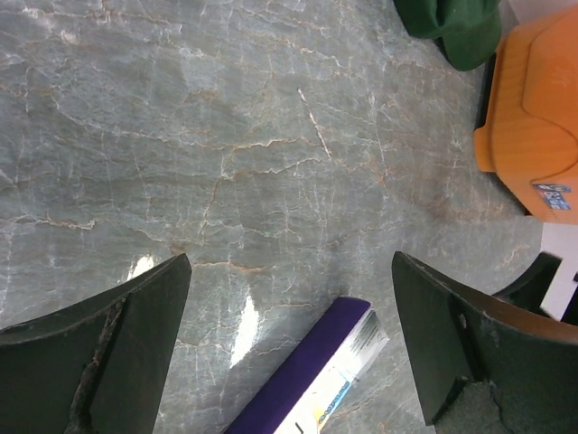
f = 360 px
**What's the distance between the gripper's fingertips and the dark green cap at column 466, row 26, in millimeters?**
Approx. 380 mm

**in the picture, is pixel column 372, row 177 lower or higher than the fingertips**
Higher

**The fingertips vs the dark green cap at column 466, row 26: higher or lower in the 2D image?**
Lower

